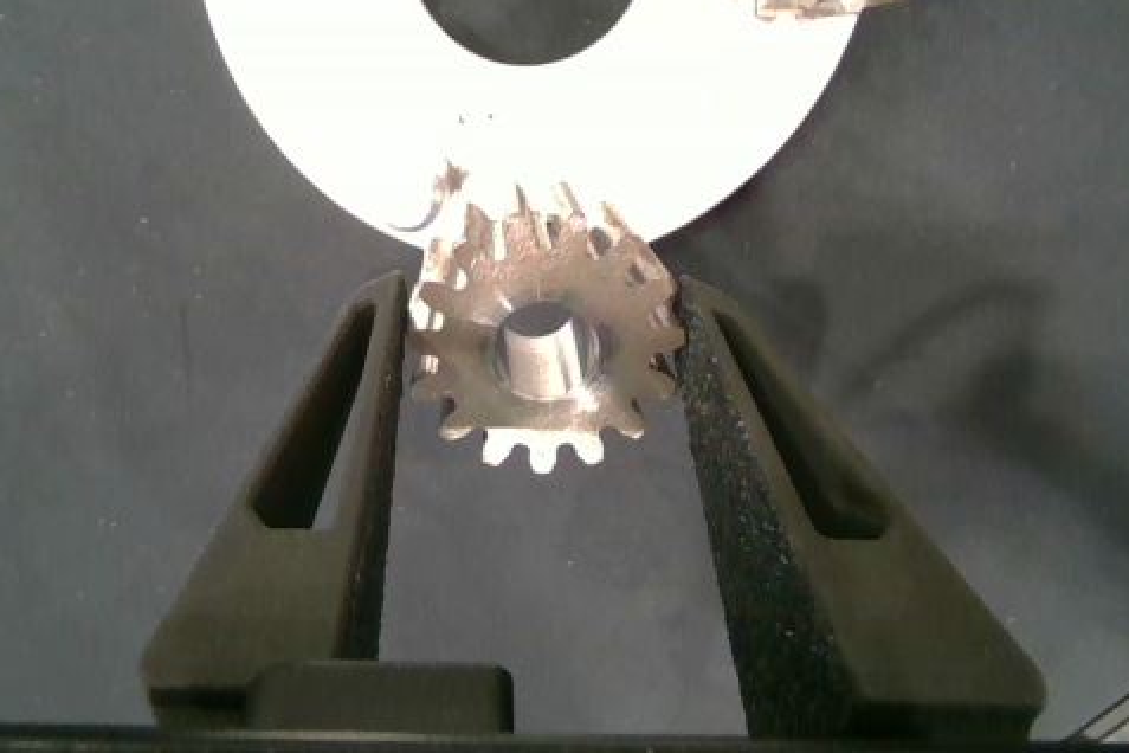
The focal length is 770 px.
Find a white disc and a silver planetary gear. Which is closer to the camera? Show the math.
White disc: at (654, 117), depth ≈ 16.5 cm
Silver planetary gear: at (602, 335), depth ≈ 11.3 cm
Depths: 11.3 < 16.5
Closer to the camera: silver planetary gear
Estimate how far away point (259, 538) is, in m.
0.074
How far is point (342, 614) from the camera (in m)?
0.068
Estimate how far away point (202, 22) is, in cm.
17.0
